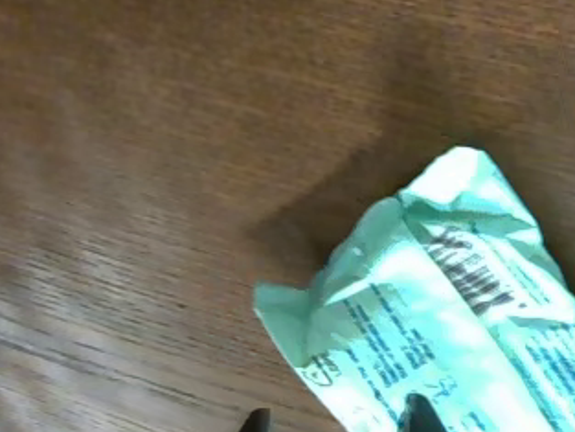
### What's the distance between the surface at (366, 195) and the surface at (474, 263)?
Approx. 41 mm.

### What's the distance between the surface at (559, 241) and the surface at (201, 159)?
Approx. 100 mm.

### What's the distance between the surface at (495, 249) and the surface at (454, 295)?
Approx. 14 mm.

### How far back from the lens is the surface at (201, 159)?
Approx. 174 mm.

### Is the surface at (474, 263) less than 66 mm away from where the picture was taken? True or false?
False.

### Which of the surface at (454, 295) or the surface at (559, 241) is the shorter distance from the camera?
The surface at (454, 295).

